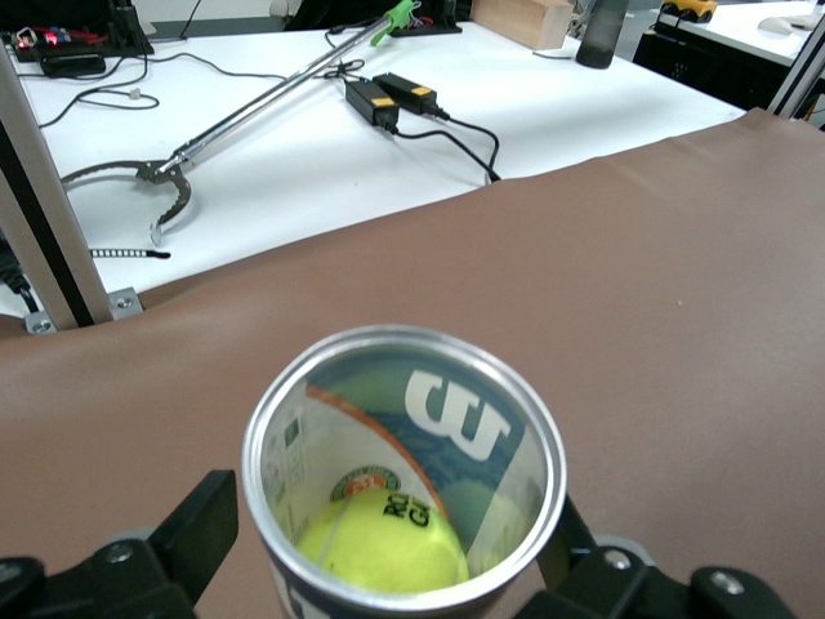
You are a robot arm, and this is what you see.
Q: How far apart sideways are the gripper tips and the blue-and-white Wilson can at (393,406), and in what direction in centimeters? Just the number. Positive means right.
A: +0.3
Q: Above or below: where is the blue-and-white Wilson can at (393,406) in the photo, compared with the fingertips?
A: above
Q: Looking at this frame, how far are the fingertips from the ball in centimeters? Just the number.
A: 1.2
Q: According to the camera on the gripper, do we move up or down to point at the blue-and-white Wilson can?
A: up
